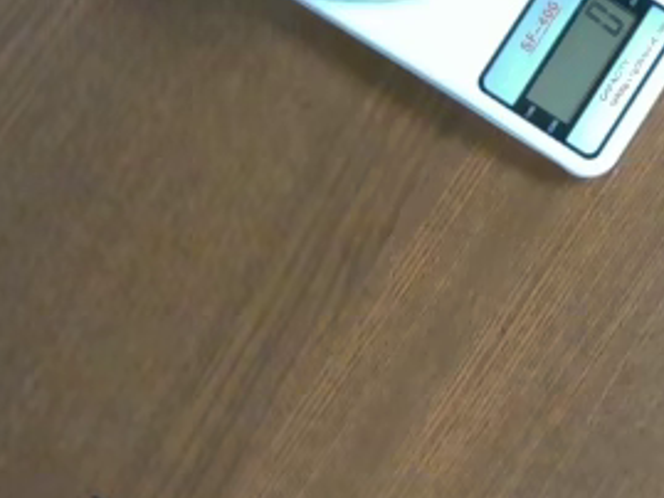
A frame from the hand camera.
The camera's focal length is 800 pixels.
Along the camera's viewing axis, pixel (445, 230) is 0.331 m out.
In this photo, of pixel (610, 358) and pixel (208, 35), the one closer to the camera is pixel (610, 358).
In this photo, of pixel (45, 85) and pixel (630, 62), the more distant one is pixel (45, 85).
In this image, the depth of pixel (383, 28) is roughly 0.324 m.
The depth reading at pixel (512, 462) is 0.312 m.
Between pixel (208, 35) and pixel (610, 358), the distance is 0.221 m.
